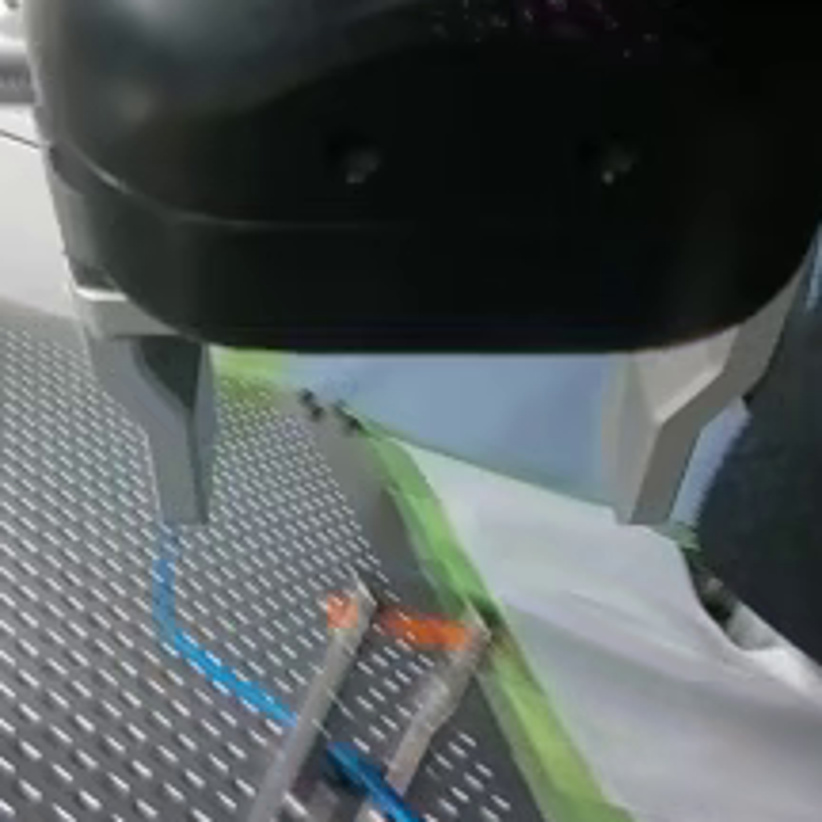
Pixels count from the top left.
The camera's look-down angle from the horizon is 15°.
